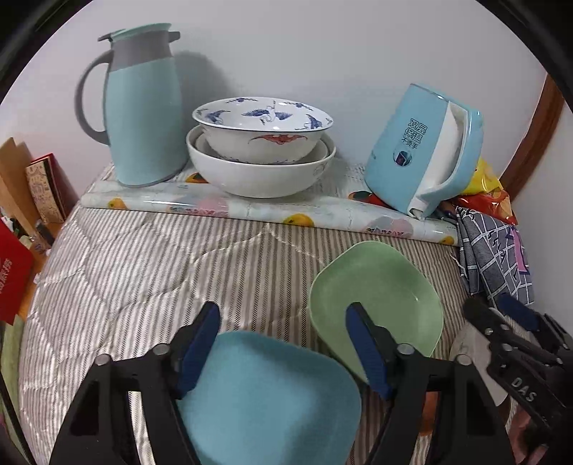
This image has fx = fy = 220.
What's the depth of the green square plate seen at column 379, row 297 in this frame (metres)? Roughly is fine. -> 0.23 metres
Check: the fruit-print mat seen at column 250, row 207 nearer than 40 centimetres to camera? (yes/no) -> yes
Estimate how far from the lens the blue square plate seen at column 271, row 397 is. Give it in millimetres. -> 146 millimetres
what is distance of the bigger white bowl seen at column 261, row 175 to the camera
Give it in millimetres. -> 210 millimetres
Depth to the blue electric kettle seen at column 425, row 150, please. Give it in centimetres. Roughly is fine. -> 23 centimetres
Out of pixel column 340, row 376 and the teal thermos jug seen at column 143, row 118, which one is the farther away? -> the teal thermos jug seen at column 143, row 118
